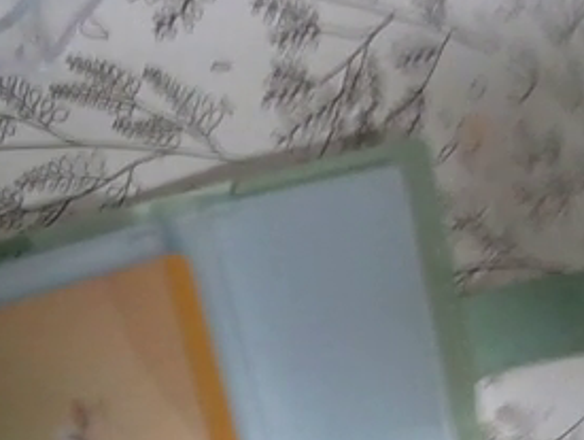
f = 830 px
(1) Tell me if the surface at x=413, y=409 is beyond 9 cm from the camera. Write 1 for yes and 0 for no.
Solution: 1
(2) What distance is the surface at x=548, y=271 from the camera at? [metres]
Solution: 0.238 m
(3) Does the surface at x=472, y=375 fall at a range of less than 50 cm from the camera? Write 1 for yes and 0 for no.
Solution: 1
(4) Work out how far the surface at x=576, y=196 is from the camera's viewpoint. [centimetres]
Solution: 25.2 cm
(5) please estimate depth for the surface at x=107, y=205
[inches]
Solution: 5.9 in
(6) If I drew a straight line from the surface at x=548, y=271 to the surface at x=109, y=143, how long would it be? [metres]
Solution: 0.138 m
